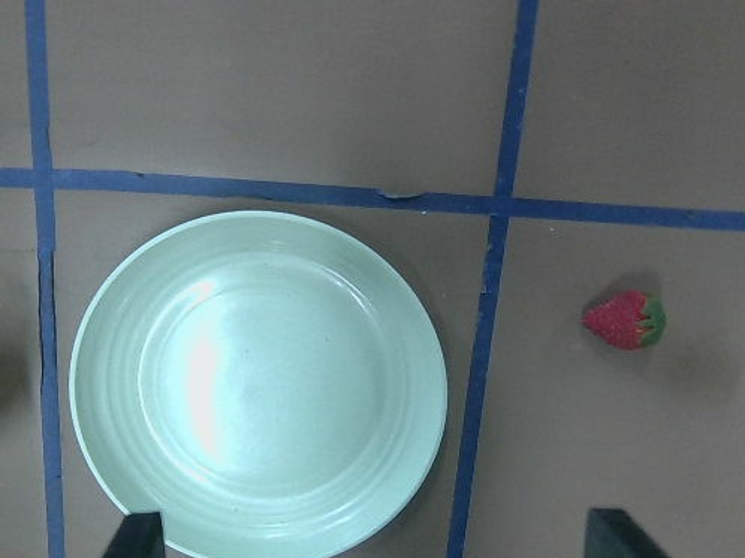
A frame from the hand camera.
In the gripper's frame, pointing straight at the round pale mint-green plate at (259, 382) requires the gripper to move down.
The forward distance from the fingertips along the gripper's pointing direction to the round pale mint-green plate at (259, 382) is 22.5 cm.
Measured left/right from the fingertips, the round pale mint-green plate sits 5.2 cm to the left.
